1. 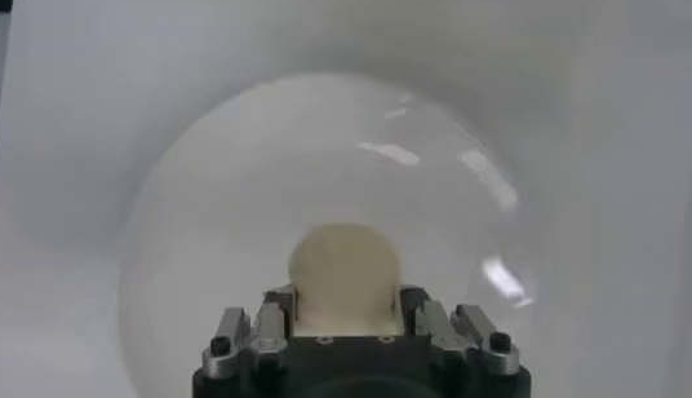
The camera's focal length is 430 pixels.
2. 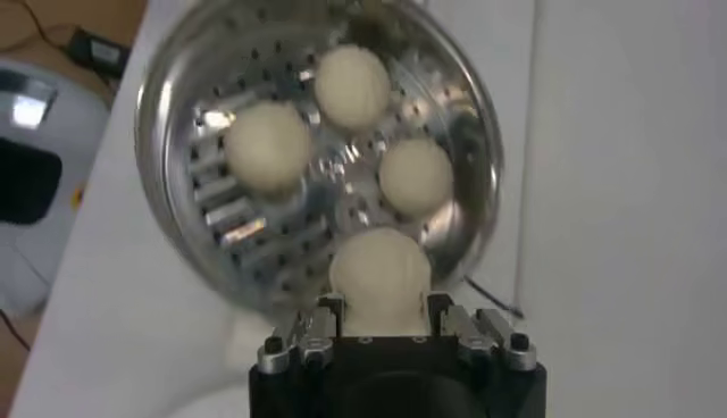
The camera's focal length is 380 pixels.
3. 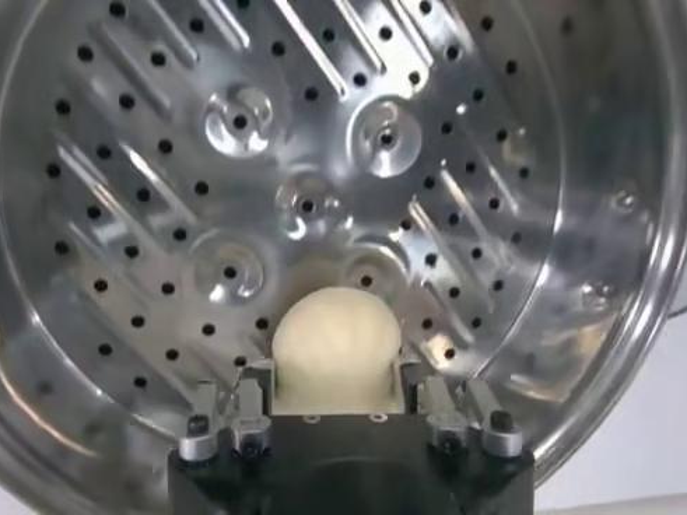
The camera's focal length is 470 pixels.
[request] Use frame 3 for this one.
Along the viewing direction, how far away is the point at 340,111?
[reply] Judging by eye, the point at 340,111 is 222 mm from the camera.
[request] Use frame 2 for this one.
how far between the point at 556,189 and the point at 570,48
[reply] The real-world distance between the point at 556,189 and the point at 570,48 is approximately 246 mm.
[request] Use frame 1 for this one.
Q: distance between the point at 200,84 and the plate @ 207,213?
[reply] The plate @ 207,213 lies at a distance from the point at 200,84 of about 94 mm.
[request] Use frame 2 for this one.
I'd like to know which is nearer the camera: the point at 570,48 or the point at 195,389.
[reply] Of the point at 195,389 and the point at 570,48, the one nearer the lens is the point at 195,389.
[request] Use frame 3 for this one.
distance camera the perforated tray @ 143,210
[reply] Seen from the camera, the perforated tray @ 143,210 lies at a depth of 211 mm.
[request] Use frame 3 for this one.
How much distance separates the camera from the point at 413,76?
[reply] The point at 413,76 has a depth from the camera of 226 mm.
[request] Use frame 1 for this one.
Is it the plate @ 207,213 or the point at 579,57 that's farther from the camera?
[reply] Checking the plate @ 207,213 against the point at 579,57, the farther from the camera turns out to be the point at 579,57.
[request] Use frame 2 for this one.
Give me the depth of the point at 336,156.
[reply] Judging by eye, the point at 336,156 is 363 mm from the camera.
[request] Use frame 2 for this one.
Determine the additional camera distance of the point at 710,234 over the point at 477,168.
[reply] Subtracting the depth of the point at 477,168 from that of the point at 710,234 gives 300 mm.
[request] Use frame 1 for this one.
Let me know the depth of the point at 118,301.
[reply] The distance from the camera to the point at 118,301 is 288 mm.
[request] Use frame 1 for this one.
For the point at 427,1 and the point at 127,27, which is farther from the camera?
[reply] Given the point at 427,1 and the point at 127,27, the farther one from the lens is the point at 427,1.
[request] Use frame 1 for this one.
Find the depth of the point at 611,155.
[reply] Measured from the camera, the point at 611,155 is 384 mm away.
